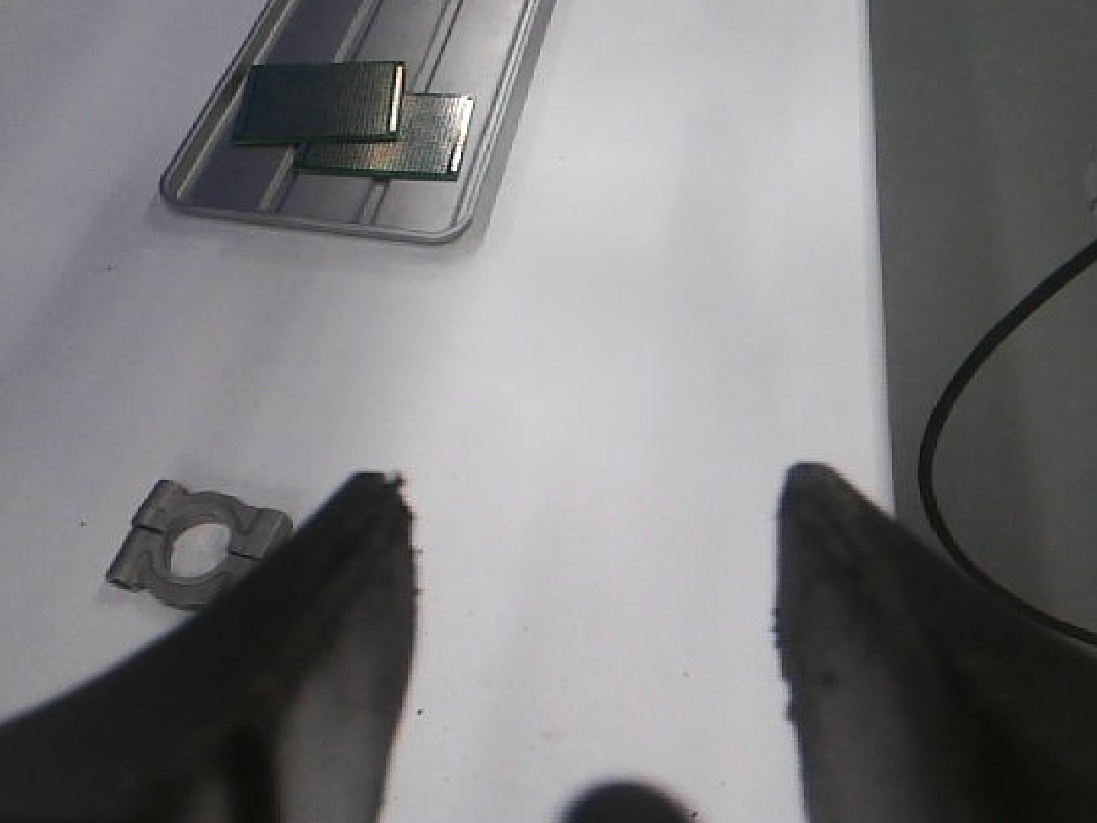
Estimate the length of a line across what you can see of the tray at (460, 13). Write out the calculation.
Physical size ≈ 15.2 cm
Edge pixels: (232, 63), (522, 100)
Size in the image = √((522 - 232)² + (100 - 63)²) = 292 px
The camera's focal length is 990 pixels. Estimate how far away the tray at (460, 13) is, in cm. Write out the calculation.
Distance = focal length × physical size / size in the image = 990 × 15.2 / 292 = 51.5 cm
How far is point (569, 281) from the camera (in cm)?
43.4
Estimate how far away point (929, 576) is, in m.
0.093
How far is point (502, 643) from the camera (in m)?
0.334
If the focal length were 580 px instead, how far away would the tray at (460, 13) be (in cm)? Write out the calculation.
Distance = focal length × physical size / size in the image = 580 × 15.2 / 292 = 30.2 cm
